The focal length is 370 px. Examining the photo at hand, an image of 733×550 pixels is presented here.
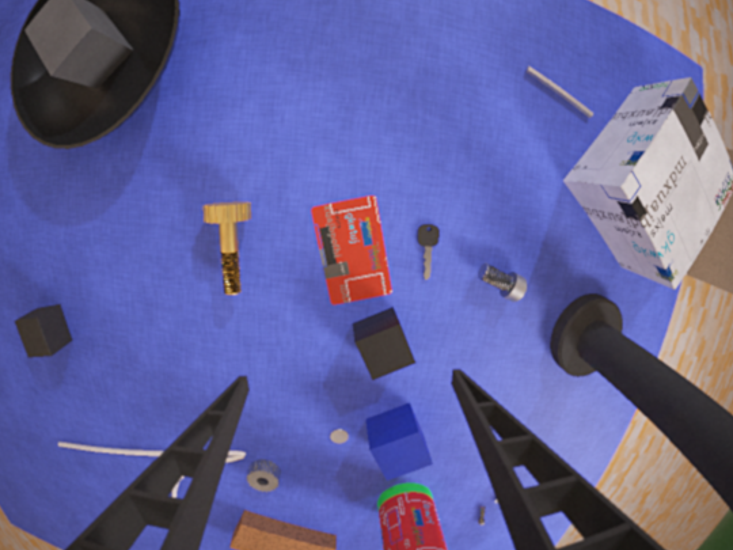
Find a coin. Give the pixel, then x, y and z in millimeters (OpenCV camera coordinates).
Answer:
(340, 436), at (-26, 166, 357)

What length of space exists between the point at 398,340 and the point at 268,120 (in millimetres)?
205

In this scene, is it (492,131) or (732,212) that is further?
(732,212)

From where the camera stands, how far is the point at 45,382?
12.55 inches

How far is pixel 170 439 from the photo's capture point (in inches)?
13.71

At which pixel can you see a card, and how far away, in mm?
(352, 249), 307 mm

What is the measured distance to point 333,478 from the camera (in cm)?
37.6

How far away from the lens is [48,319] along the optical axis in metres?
0.27

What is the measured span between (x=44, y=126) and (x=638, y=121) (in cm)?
52.6

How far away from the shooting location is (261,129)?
27.5cm

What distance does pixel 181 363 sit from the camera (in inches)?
12.75

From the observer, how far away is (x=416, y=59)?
26.9 cm

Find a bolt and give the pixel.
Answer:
[228, 239]

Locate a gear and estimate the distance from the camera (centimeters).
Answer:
[264, 475], 34.6 centimeters

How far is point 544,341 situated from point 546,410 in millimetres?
95

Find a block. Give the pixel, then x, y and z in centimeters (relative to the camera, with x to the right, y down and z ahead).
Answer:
(383, 344), at (1.4, 5.5, 29.1)

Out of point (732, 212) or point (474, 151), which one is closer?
point (474, 151)

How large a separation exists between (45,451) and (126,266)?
359 mm

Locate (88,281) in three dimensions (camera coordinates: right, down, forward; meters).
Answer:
(-0.272, 0.007, 0.294)

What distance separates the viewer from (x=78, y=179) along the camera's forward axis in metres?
0.27

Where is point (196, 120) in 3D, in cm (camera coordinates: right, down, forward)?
(-14.0, -12.9, 26.7)

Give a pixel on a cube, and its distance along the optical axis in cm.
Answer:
(398, 442), 31.0 cm
